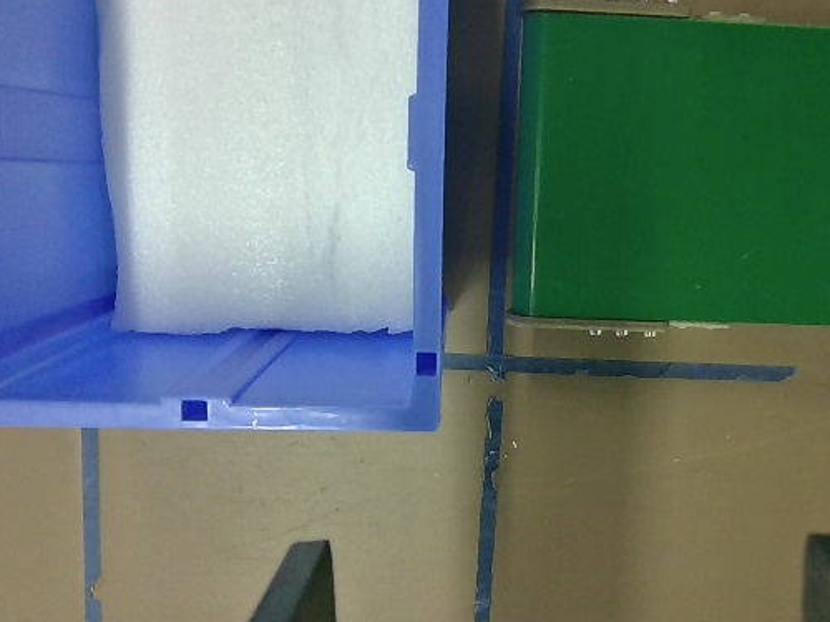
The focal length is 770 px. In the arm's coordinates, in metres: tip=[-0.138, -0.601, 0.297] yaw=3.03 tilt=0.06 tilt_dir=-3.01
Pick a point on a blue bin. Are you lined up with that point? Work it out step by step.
Blue bin: pixel (50, 364)
Going straight down, the gripper lands at: (497, 326)
Gap right in the image ≈ -0.215 m
Gap up in the image ≈ 0.003 m
Image right, in the arm's axes = (cos(yaw), sin(yaw)) = (cos(3.03), sin(3.03)) = (-0.994, 0.111)
Image up, in the arm's axes = (-sin(yaw), cos(yaw)) = (-0.111, -0.994)
Move = gap right × image right + gap up × image up = -0.215 × (-0.994, 0.111) + 0.003 × (-0.111, -0.994) = (0.213, -0.027) m
New position = tip + move = (-0.138, -0.601) + (0.213, -0.027) = (0.075, -0.628) m
Length of the move = √(0.213² + (-0.027)²) = 0.215 m
Lined up (within 0.02 m)? 0.215 ≥ 0.02, so no
